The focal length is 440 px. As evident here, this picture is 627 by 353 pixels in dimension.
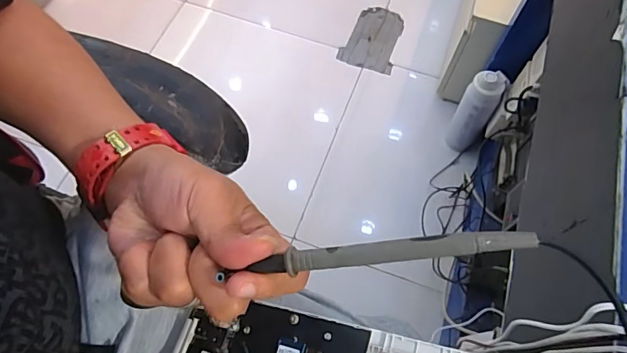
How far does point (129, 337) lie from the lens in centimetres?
36.1

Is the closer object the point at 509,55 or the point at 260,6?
the point at 509,55

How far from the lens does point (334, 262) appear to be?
0.676ft

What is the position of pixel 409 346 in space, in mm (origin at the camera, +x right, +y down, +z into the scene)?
(67, 119, 307)

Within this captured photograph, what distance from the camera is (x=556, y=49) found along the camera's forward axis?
2.830 ft

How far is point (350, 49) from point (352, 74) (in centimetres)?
8.4

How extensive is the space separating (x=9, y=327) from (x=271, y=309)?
0.585ft

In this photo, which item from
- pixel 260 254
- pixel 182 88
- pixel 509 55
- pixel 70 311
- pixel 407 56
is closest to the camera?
pixel 260 254

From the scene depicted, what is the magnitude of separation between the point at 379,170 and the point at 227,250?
3.341ft

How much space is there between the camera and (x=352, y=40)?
1366mm

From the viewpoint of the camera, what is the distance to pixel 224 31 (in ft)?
4.647

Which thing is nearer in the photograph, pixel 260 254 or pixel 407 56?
pixel 260 254

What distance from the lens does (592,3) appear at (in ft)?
2.546

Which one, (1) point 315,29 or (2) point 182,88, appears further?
(1) point 315,29

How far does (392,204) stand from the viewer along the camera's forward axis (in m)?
1.149

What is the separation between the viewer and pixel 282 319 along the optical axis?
0.349 metres

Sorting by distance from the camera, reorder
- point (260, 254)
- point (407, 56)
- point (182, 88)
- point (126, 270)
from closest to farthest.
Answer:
point (260, 254)
point (126, 270)
point (182, 88)
point (407, 56)

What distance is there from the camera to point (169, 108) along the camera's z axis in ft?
1.278

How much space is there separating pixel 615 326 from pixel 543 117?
732 mm

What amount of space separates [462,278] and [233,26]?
1020 mm

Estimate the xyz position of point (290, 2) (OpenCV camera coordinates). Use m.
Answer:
(-0.109, -0.822, 2.079)

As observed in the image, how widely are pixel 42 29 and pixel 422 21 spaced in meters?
1.657

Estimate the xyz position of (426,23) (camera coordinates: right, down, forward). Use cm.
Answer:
(45.3, -61.2, 176.4)
